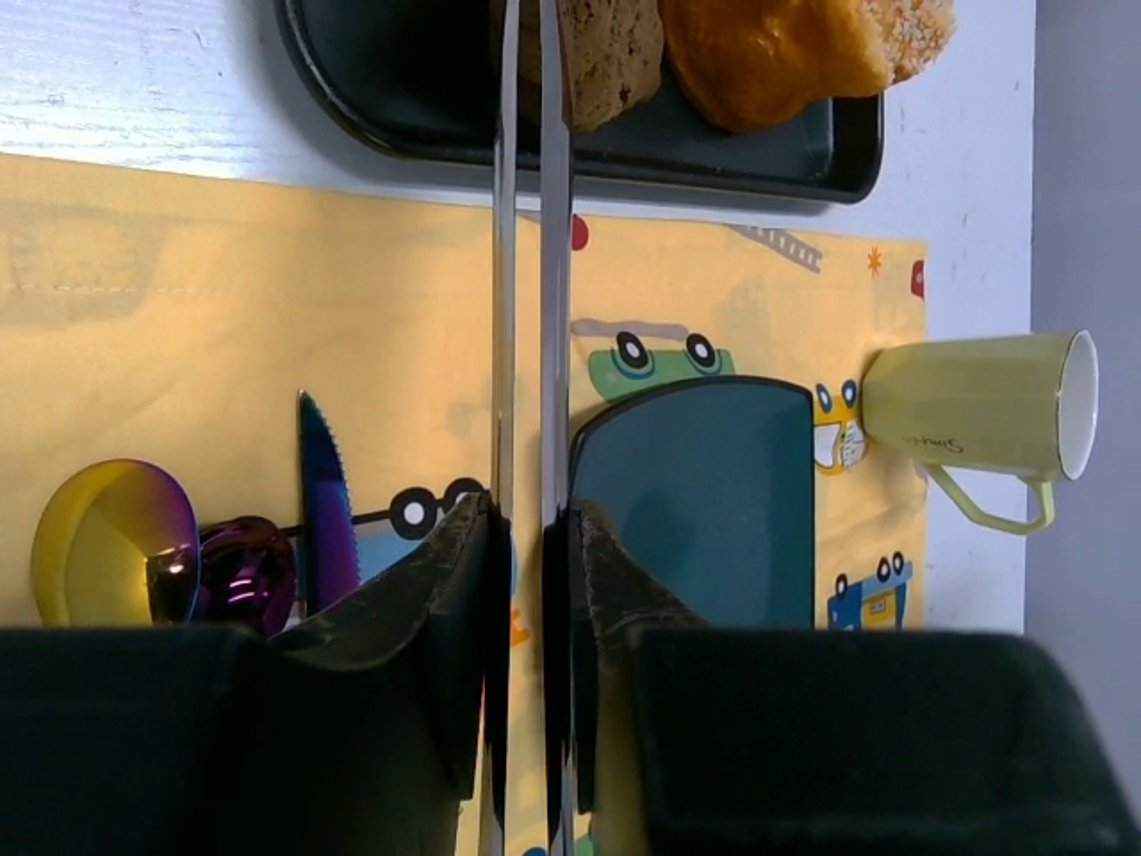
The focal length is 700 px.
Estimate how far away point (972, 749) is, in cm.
3.1
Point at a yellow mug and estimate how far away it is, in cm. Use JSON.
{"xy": [995, 405], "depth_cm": 37.7}
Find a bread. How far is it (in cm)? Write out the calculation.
Pixel: (751, 61)
Edges: (671, 65), (924, 65)
Size in the image = 924 - 671 = 253 px
Physical size ≈ 11.1 cm
Depth = focal length · physical size / size in the image = 700 · 11.1 / 253 = 30.7 cm
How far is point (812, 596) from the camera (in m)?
0.388
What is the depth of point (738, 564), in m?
0.344
